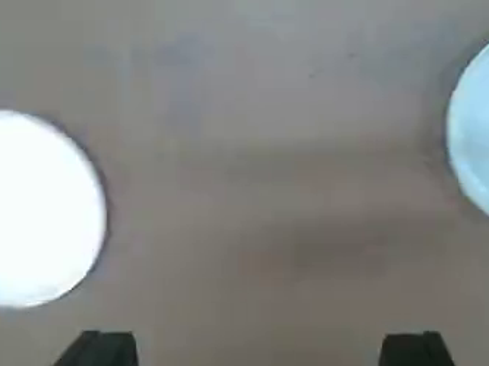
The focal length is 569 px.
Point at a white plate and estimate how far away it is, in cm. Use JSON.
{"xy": [5, 207], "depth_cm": 52.6}
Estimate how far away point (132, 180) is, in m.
0.521
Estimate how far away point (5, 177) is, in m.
0.521
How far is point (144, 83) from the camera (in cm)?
50.6
